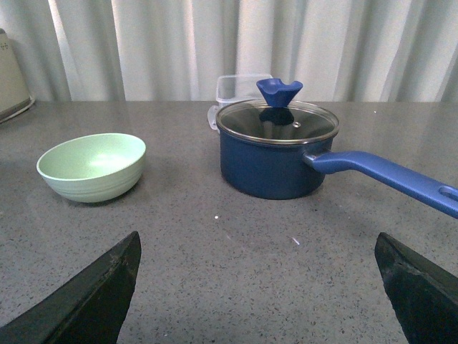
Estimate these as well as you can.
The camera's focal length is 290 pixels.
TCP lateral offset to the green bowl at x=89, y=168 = left 22 centimetres
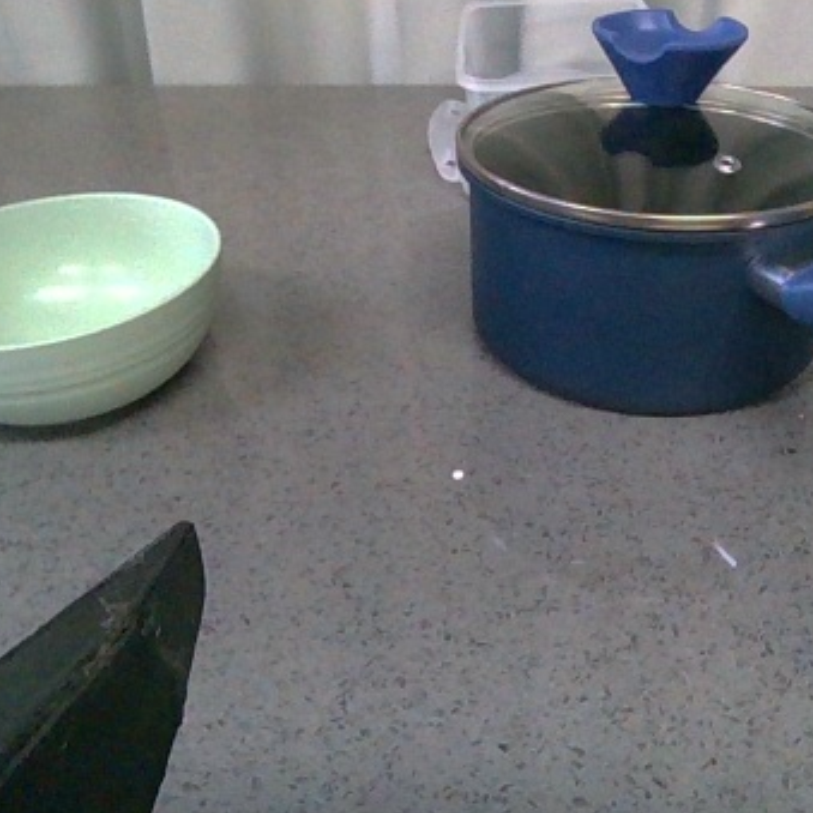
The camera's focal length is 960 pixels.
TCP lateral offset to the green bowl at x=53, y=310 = left 21 centimetres
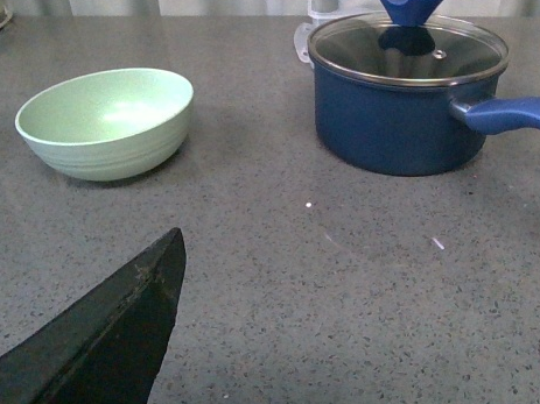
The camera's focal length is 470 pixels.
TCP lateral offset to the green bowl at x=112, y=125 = left 21 centimetres
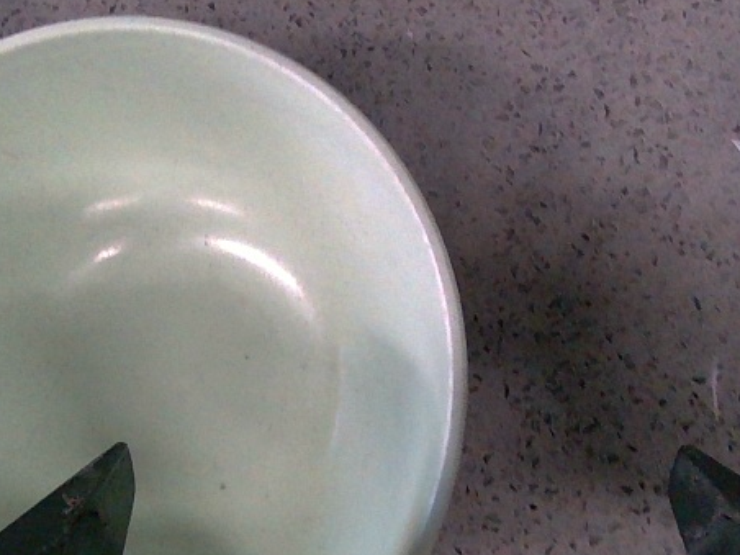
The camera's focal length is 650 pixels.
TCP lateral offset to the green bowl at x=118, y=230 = left 6 centimetres
